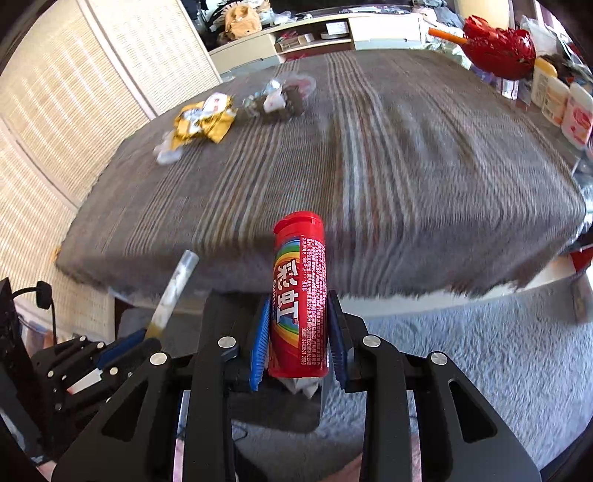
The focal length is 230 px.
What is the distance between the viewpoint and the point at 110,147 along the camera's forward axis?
1.956ft

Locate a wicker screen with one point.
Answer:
[55,111]

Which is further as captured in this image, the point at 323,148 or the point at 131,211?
the point at 131,211

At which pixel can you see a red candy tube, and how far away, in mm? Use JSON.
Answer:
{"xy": [299, 296], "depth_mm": 107}

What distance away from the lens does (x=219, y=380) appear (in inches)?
2.34

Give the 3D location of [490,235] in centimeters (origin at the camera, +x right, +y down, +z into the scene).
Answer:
(15.4, -0.7, 13.2)

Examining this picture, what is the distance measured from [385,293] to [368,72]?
0.354 meters

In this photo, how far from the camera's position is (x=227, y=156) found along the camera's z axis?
0.244 metres

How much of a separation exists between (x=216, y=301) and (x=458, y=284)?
34.3 centimetres

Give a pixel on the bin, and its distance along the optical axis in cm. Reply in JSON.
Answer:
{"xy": [219, 307], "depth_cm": 32.7}

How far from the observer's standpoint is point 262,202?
0.606 feet

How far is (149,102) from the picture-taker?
61.7 centimetres

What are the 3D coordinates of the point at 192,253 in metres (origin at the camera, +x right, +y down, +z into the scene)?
(-0.089, 0.008, 0.183)

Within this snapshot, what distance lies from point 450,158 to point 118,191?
0.505 m

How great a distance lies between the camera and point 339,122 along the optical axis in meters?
0.218

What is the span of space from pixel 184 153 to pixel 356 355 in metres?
0.339

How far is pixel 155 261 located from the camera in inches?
8.56

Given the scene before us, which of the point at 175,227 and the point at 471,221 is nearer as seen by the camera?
the point at 471,221

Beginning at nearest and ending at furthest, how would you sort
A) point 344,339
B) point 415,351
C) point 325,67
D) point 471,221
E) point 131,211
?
1. point 344,339
2. point 471,221
3. point 131,211
4. point 325,67
5. point 415,351

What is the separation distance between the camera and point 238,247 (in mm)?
177
